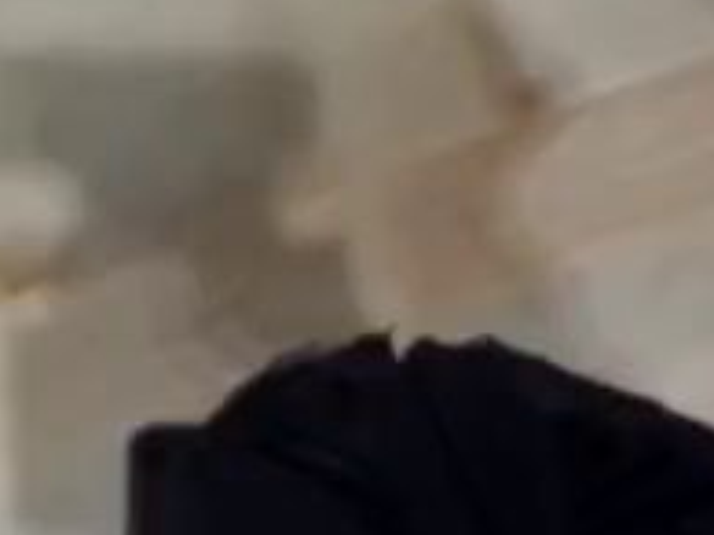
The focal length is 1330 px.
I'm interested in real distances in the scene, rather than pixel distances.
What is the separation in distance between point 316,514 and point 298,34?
0.282 meters

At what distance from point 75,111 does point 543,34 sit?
0.151 m

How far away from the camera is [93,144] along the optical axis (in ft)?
1.320

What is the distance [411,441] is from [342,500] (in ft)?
0.052

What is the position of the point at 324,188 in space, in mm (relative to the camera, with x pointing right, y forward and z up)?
(-11, 423, 25)

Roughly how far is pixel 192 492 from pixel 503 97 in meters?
0.299

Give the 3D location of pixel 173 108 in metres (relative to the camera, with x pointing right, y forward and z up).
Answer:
(-0.056, 0.409, 0.049)

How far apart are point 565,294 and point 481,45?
3.28 inches

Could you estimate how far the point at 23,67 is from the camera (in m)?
0.396

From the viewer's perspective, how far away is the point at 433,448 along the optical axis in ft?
0.576

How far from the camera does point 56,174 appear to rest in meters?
0.399

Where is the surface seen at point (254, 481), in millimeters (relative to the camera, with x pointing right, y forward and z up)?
(-12, 162, -26)

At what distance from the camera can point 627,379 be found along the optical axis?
451mm

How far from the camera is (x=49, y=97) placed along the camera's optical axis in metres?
0.398

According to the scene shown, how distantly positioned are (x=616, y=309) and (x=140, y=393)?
6.11 inches

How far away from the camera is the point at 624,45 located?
45.0cm

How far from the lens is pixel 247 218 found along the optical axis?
416mm

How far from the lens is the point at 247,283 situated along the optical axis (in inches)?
16.39
